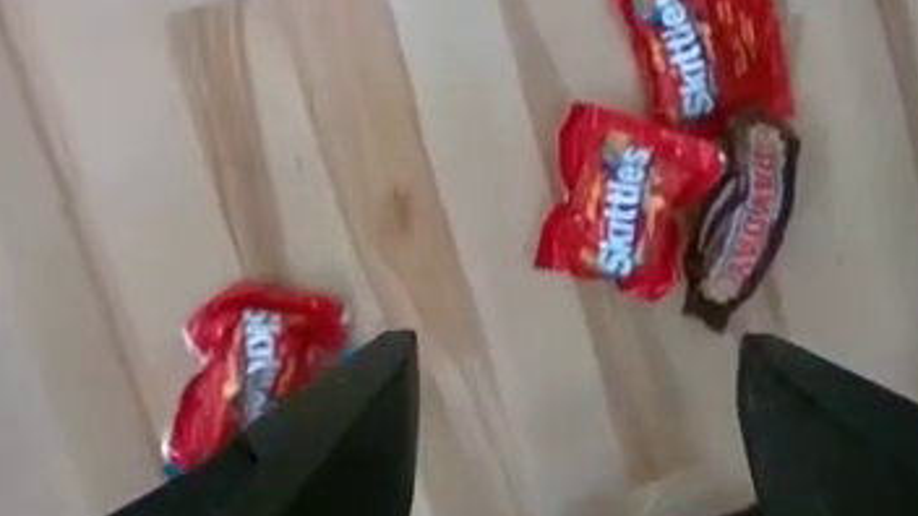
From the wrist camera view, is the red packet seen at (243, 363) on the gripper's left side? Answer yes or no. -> Yes.
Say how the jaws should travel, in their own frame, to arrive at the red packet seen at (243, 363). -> Left 11.0 cm, down 10.4 cm, forward 18.5 cm.
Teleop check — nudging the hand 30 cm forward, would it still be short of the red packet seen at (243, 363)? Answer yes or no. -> No.
